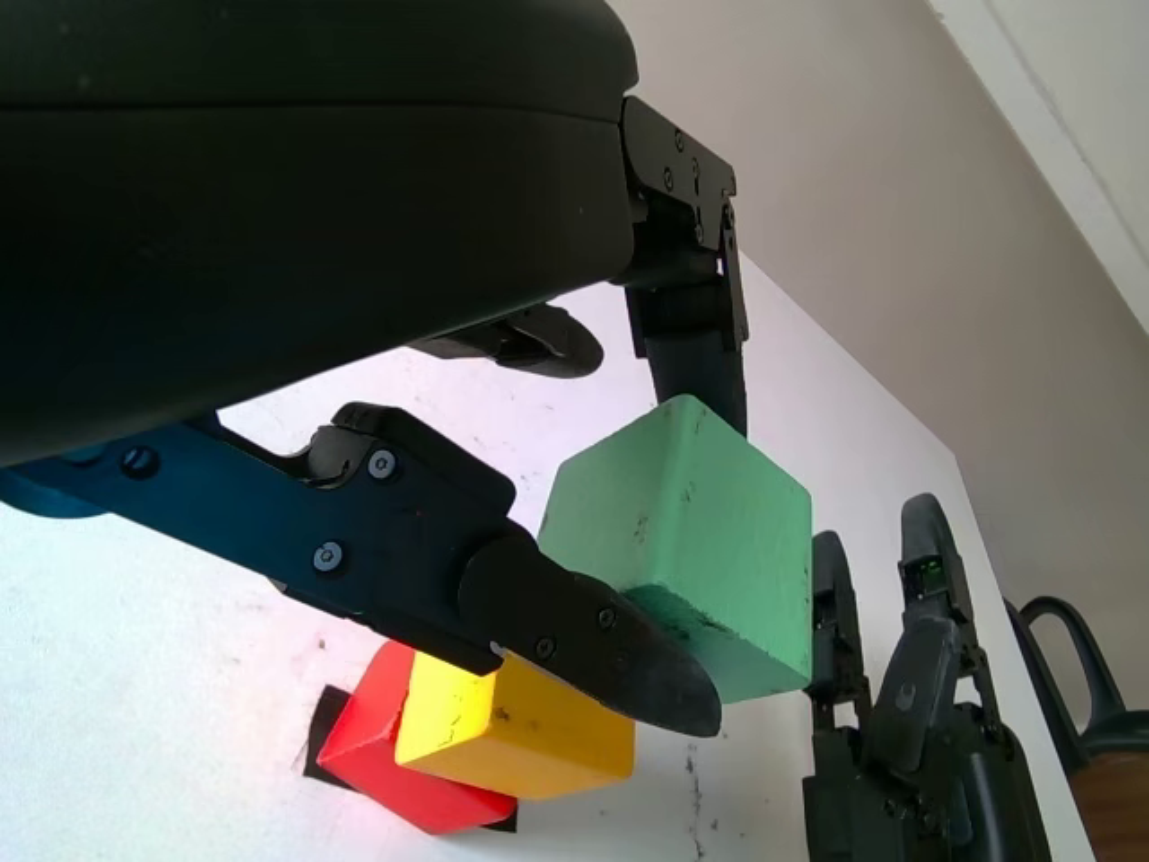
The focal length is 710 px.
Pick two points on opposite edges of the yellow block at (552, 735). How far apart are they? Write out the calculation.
Real size ≈ 6.2 cm
Edges: (407, 698), (633, 756)
Apparent size = √((633 − 407)² + (756 − 698)²) = 233 px
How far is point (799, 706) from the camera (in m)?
0.393
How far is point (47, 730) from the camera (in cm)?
18.1
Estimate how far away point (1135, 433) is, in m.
0.642
